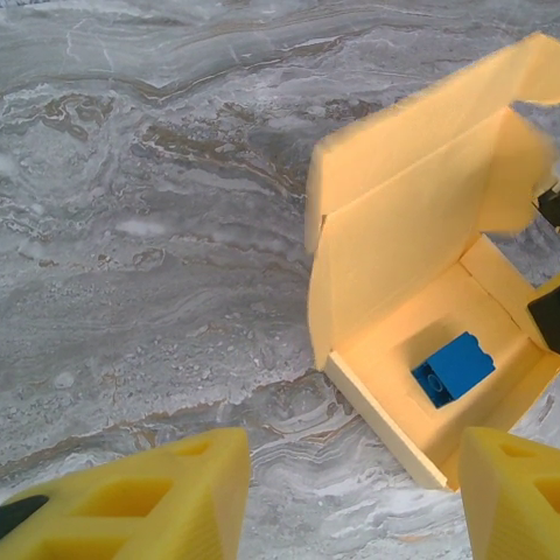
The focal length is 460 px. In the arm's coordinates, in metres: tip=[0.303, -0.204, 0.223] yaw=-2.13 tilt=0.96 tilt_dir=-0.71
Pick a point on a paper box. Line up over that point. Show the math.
Paper box: pixel (443, 168)
Going straight down, the gripper lands at: (281, 501)
Error right in the picture ≈ 0.066 m
Error up in the picture ≈ 0.156 m
Picture right, in the arm's axes = (cos(yaw), sin(yaw)) = (cos(-2.13), sin(-2.13)) = (-0.531, -0.848)
Picture up, in the arm's axes = (-sin(yaw), cos(yaw)) = (0.848, -0.531)
Move = error right × picture right + error up × picture up = 0.066 × (-0.531, -0.848) + 0.156 × (0.848, -0.531) = (0.097, -0.139) m
Target = tip + move = (0.303, -0.204) + (0.097, -0.139) = (0.400, -0.343) m
Distance to move = √(0.097² + (-0.139)²) = 0.169 m
Already lined up (within 0.02 m)? 0.169 ≥ 0.02, so no
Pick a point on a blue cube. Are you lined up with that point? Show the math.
Blue cube: pixel (460, 364)
Going straight down, the gripper lands at: (281, 501)
Error right in the picture ≈ 0.110 m
Error up in the picture ≈ 0.082 m
Picture right, in the arm's axes = (cos(yaw), sin(yaw)) = (cos(-2.13), sin(-2.13)) = (-0.531, -0.848)
Picture up, in the arm's axes = (-sin(yaw), cos(yaw)) = (0.848, -0.531)
Move = error right × picture right + error up × picture up = 0.110 × (-0.531, -0.848) + 0.082 × (0.848, -0.531) = (0.011, -0.137) m
Target = tip + move = (0.303, -0.204) + (0.011, -0.137) = (0.314, -0.341) m
Distance to move = √(0.011² + (-0.137)²) = 0.137 m
Lined up (within 0.02 m)? 0.137 ≥ 0.02, so no
